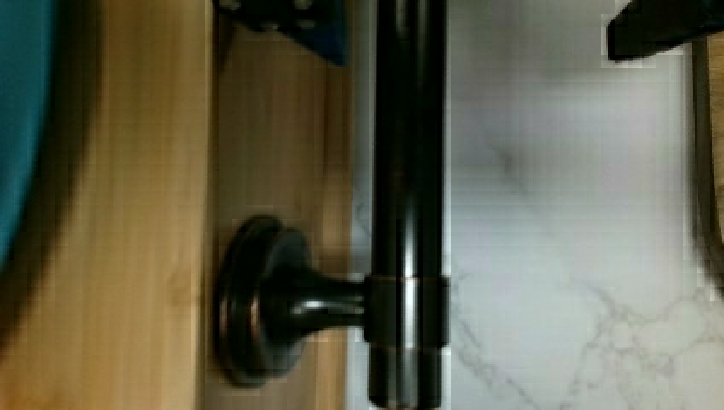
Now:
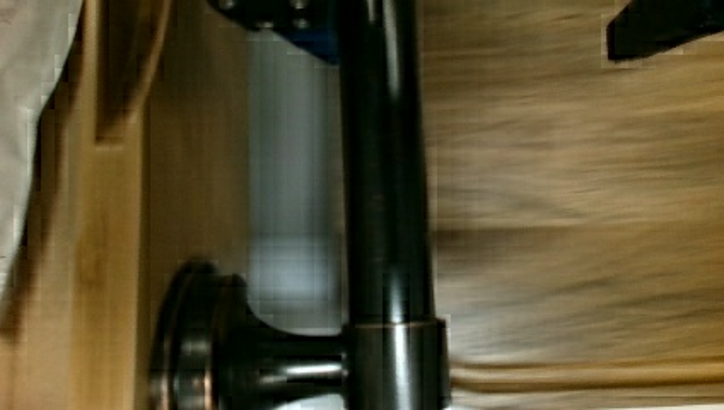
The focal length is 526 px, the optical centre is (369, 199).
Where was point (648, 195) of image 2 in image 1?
out of view
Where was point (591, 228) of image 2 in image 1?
out of view
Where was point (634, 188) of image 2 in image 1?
out of view
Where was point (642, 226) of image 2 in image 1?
out of view
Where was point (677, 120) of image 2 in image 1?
out of view
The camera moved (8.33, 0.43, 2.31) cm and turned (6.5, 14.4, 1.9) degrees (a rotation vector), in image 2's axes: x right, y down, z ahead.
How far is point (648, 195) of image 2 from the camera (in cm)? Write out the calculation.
Same point in image 1: out of view, so can't triangulate
Depth by eye ~ 20.4 cm
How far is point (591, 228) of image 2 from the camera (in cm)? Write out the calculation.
Same point in image 1: out of view, so can't triangulate
Depth by eye ~ 20.2 cm
